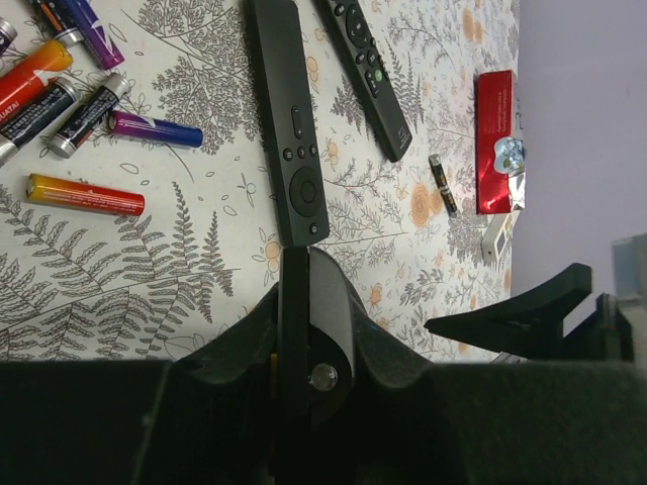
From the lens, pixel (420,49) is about 39.5 cm away.
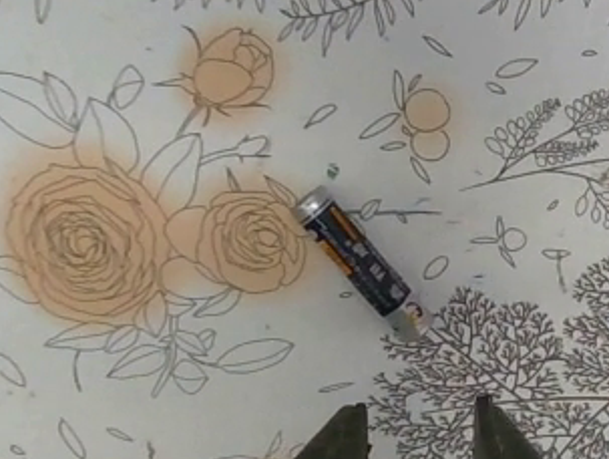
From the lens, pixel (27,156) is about 20.0 cm away.
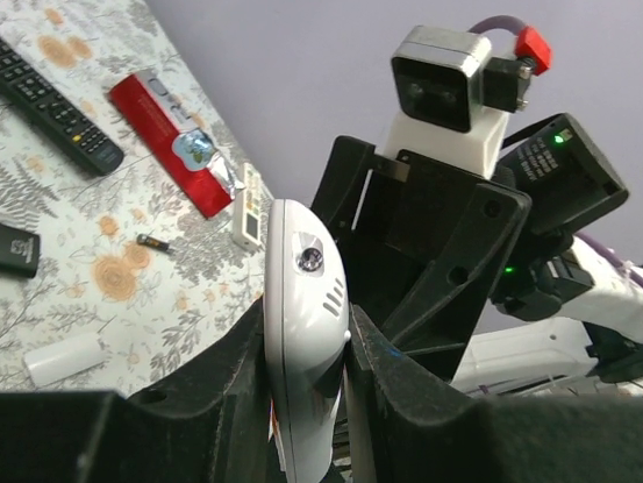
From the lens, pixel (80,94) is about 48.8 cm away.
